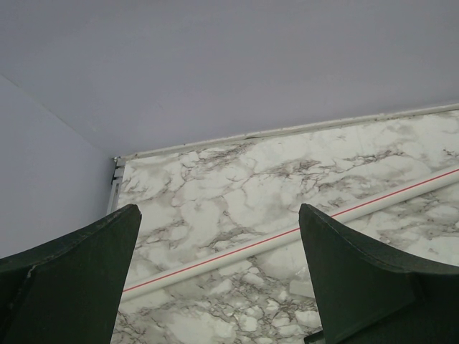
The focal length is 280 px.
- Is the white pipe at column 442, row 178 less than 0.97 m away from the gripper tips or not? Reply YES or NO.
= YES
